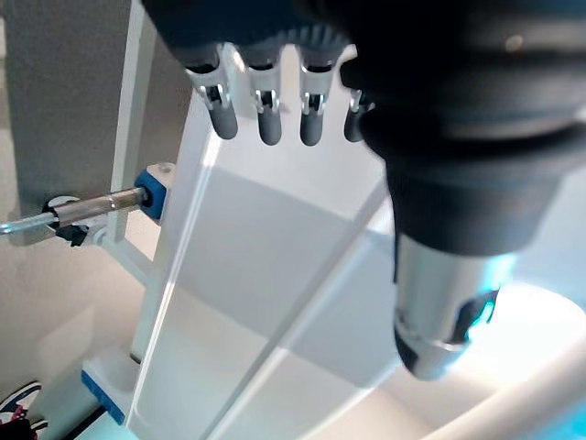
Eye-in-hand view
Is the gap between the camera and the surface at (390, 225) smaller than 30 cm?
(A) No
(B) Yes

B

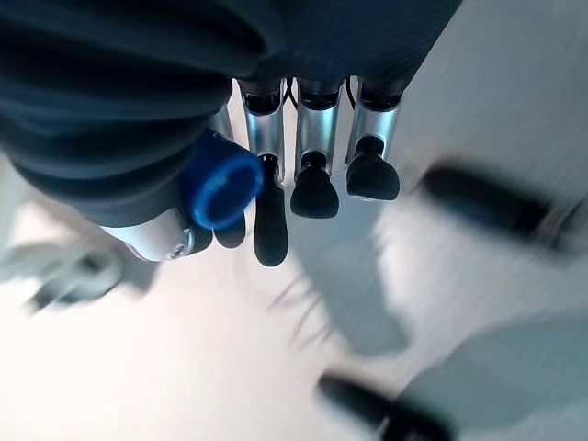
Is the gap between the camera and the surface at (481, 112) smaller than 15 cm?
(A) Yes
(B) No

B

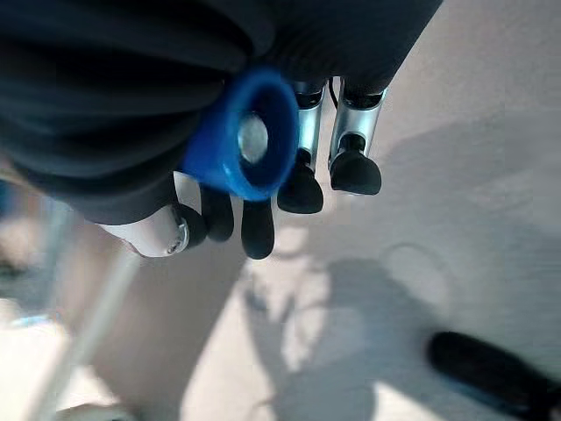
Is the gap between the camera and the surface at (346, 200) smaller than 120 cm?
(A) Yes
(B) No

A

